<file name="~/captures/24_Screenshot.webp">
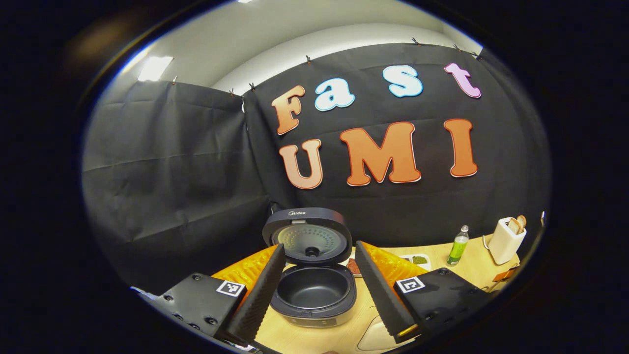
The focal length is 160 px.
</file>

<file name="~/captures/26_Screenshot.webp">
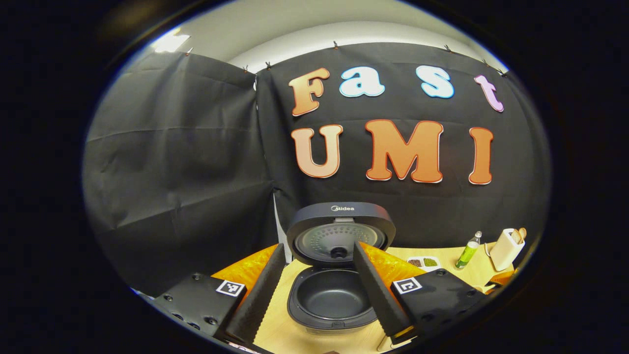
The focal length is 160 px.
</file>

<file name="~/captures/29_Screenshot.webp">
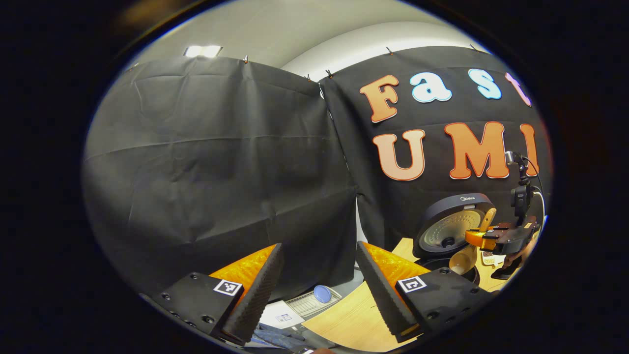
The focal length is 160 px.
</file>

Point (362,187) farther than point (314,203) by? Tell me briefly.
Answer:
Roughly 284 mm farther from the camera.
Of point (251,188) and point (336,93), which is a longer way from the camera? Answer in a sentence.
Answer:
My answer is point (336,93).
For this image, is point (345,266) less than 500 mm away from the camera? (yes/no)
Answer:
no
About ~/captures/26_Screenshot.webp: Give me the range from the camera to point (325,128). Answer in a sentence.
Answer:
The camera is 785 mm from point (325,128).
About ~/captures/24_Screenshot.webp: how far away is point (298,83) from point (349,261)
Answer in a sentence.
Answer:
It's about 1190 mm.
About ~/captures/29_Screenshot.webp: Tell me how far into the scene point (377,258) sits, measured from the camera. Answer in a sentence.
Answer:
Its depth is about 107 mm.
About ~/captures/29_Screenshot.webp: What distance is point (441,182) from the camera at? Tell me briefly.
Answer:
About 611 mm from the camera.
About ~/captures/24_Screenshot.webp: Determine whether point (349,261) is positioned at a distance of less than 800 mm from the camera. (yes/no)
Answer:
yes
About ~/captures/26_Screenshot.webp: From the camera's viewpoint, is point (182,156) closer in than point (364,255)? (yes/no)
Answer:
no
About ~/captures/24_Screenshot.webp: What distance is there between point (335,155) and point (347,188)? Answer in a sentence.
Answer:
I'd say 202 mm.
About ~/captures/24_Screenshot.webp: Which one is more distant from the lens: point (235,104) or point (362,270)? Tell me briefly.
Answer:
Probably point (235,104).
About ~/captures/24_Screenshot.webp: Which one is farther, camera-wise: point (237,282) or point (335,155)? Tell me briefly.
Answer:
point (335,155)
